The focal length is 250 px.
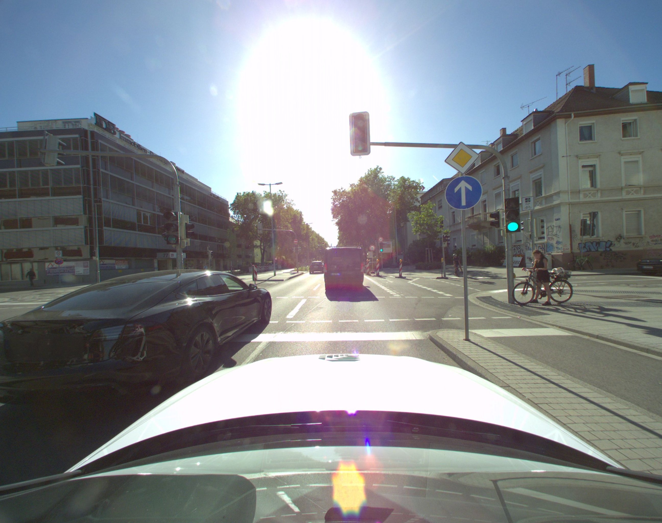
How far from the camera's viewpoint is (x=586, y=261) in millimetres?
18498

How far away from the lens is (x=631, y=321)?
5.32 meters

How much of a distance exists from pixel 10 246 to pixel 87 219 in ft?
28.6

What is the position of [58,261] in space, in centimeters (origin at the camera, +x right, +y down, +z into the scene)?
(-2629, 17, 2352)

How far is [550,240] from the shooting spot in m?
20.1

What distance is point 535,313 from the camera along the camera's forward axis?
259 inches

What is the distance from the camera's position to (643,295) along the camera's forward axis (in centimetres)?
810

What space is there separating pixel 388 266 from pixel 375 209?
62.6 ft

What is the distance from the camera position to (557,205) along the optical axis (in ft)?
62.8

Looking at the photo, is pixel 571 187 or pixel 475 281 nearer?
pixel 475 281

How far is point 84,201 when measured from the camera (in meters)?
27.1

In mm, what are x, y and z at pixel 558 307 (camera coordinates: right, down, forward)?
(6357, 1330, 7080)

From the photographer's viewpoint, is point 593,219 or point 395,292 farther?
point 593,219

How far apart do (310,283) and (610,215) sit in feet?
75.1

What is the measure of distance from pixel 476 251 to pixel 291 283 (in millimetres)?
22121

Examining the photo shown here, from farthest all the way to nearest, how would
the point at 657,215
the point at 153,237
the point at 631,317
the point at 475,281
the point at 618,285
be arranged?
1. the point at 153,237
2. the point at 657,215
3. the point at 475,281
4. the point at 618,285
5. the point at 631,317

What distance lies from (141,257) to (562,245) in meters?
46.1

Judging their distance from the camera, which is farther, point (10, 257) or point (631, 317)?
point (10, 257)

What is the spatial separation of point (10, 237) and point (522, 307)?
45718 millimetres

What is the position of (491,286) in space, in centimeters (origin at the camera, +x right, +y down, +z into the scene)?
(801, 136, 1275)

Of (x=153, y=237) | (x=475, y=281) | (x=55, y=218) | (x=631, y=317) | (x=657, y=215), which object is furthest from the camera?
(x=153, y=237)

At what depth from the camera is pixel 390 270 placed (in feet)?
97.7

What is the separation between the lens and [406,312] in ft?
23.2
